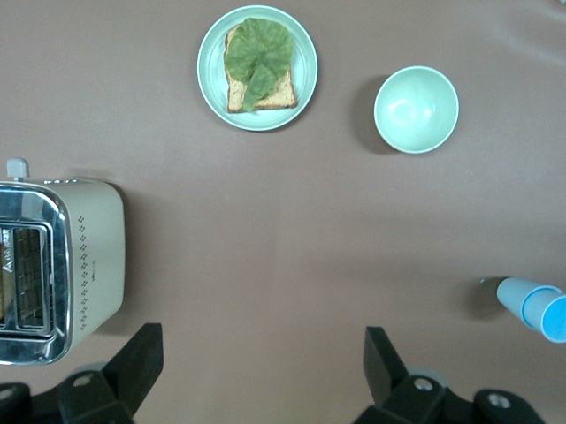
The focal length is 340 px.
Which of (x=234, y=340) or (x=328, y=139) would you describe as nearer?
(x=328, y=139)

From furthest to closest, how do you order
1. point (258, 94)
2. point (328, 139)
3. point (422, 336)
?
point (422, 336)
point (328, 139)
point (258, 94)

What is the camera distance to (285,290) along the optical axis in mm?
637

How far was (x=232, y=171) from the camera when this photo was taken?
608 mm

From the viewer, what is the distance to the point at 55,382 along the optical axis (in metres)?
0.661

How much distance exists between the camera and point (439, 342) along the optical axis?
2.138 feet

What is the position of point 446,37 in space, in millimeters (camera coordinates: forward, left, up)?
(578, -273, 304)

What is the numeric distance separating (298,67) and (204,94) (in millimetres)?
164

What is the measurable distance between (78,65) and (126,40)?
3.76 inches

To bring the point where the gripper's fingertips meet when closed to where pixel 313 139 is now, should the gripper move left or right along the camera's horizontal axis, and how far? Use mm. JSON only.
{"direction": "right", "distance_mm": 59}

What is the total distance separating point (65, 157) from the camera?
0.603 meters

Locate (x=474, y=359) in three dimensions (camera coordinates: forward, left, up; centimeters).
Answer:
(65.7, -36.5, -27.9)

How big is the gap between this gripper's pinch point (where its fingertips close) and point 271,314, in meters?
0.495

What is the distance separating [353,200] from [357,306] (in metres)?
0.202

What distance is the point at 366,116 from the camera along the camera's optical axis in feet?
1.953

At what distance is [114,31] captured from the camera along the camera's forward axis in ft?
1.887

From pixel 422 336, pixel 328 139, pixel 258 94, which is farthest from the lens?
pixel 422 336

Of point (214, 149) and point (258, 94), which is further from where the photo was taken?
point (214, 149)

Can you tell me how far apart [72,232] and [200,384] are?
0.388 metres

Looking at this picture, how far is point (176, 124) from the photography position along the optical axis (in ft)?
1.957

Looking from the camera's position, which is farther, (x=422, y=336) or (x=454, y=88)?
(x=422, y=336)

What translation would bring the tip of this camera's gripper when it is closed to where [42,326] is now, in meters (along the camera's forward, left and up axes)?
(0.304, 0.324, -0.090)

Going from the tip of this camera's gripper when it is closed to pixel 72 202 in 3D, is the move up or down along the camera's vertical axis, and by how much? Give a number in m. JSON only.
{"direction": "up", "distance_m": 0.080}

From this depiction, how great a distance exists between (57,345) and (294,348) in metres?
0.387

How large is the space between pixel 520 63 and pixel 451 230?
0.309m

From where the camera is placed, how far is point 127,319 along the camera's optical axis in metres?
0.644

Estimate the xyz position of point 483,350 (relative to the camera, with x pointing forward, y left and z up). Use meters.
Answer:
(0.654, -0.380, -0.259)
